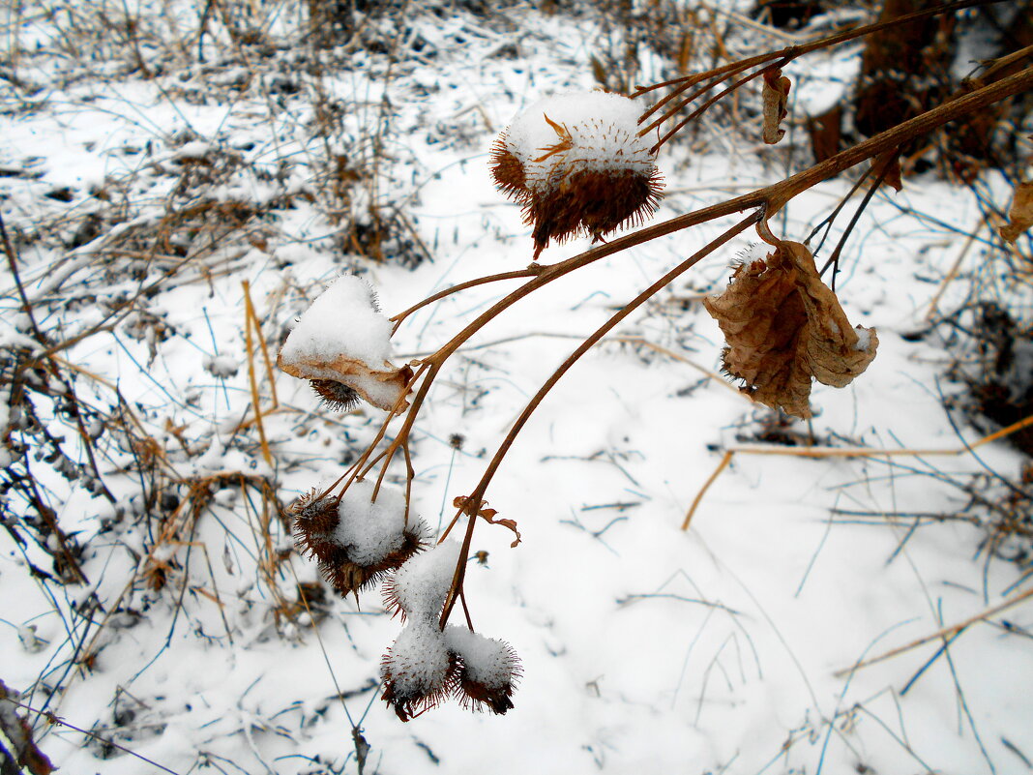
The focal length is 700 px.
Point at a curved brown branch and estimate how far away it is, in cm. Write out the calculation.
Position in the image: (558, 374)
Edges: (440, 622), (759, 210)
Size in the image = sqrt((759 - 440)**2 + (622 - 210)**2) = 521 px
True size ~ 14.4 cm
Depth = focal length * true size / size in the image = 700 * 14.4 / 521 = 19.3 cm
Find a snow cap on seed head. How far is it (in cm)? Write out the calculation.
Position in the image: (577, 165)
Edges: (490, 160), (658, 173)
Size in the image = sqrt((658 - 490)**2 + (173 - 160)**2) = 169 px
True size ~ 4.7 cm
Depth = focal length * true size / size in the image = 700 * 4.7 / 169 = 19.5 cm
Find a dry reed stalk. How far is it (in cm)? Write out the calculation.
Position in the image: (251, 373)
Edges: (245, 280), (270, 466)
Size in the image = sqrt((270 - 245)**2 + (466 - 280)**2) = 188 px
True size ~ 11.6 cm
Depth = focal length * true size / size in the image = 700 * 11.6 / 188 = 43.2 cm
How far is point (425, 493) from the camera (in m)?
0.499
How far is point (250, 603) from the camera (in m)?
0.431
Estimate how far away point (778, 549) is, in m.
0.466
